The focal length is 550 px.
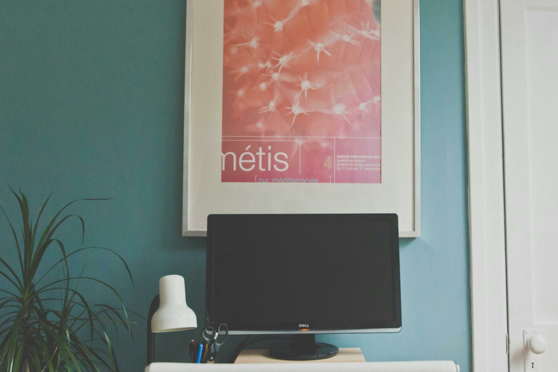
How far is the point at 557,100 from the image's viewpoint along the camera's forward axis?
1.97 m

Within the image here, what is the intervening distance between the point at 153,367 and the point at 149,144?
121 centimetres

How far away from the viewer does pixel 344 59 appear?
2011 millimetres

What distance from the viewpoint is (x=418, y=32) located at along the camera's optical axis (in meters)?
2.00

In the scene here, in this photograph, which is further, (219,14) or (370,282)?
(219,14)

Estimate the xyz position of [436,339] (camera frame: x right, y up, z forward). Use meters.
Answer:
(0.56, -0.55, 1.92)

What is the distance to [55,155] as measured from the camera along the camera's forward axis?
6.80 feet

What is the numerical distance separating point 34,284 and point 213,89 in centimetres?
88

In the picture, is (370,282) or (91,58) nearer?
(370,282)

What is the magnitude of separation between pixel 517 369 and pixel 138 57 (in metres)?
1.77

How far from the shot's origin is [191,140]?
202cm

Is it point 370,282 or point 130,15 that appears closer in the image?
point 370,282

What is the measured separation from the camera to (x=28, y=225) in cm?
173

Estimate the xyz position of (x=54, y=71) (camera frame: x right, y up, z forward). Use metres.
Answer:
(-0.80, 0.41, 2.10)

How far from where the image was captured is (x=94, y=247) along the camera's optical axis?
2.03 meters

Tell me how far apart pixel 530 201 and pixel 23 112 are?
1854 millimetres

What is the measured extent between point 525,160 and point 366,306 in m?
0.81

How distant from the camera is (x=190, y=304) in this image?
6.45ft

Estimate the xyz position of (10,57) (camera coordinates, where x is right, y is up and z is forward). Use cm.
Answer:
(-96, 46, 212)

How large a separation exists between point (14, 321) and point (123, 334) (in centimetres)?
39

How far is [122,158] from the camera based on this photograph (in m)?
2.06
